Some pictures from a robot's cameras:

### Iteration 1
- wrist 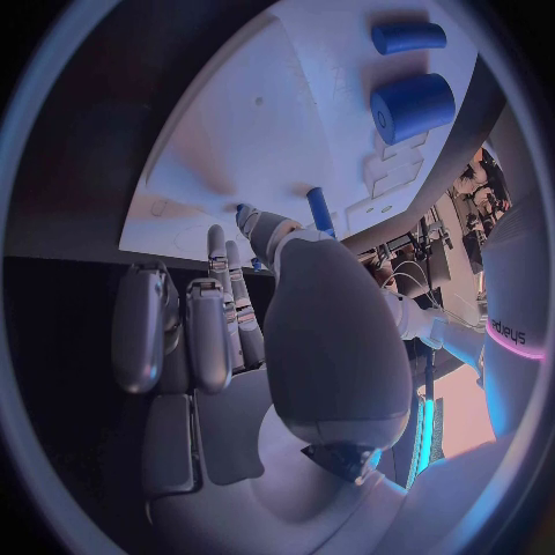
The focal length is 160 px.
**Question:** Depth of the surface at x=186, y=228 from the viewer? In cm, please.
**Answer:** 15.8 centimetres.

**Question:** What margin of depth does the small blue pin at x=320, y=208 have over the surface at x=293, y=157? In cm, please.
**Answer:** 2.1 centimetres.

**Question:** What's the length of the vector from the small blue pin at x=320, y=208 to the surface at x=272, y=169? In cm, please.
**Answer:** 5.3 centimetres.

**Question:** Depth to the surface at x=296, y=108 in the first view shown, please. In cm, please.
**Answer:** 7.7 centimetres.


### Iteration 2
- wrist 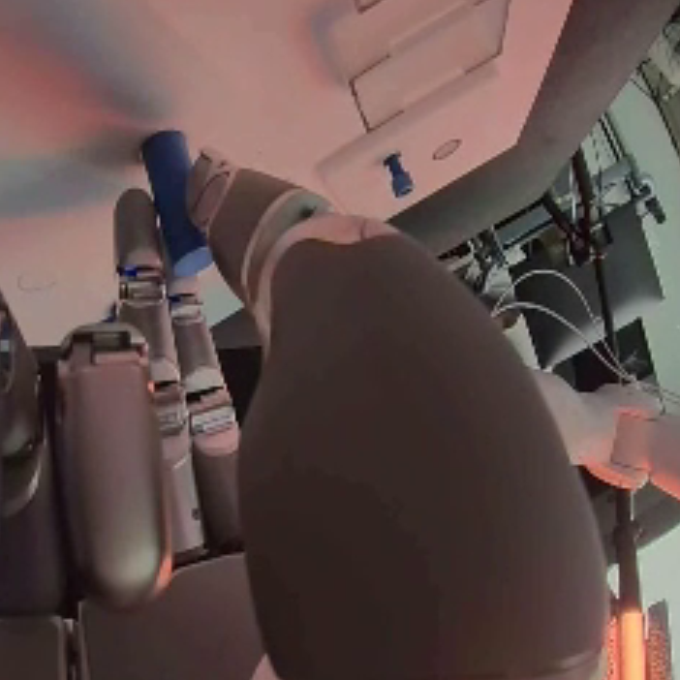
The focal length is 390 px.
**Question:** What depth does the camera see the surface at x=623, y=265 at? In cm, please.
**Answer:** 134.7 centimetres.

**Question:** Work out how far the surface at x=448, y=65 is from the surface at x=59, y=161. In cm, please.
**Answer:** 15.3 centimetres.

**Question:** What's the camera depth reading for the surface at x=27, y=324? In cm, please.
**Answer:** 19.1 centimetres.

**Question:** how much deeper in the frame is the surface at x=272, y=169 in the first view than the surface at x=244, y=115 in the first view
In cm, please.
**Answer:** 4.8 centimetres.

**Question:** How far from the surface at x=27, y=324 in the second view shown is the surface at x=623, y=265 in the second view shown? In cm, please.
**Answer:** 177.0 centimetres.

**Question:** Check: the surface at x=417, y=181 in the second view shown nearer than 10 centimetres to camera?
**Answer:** No.

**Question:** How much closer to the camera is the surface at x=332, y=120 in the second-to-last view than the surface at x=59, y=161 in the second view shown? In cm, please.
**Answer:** 2.1 centimetres.

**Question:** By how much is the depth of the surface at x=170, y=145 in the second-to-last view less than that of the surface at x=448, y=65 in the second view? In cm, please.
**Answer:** 7.4 centimetres.

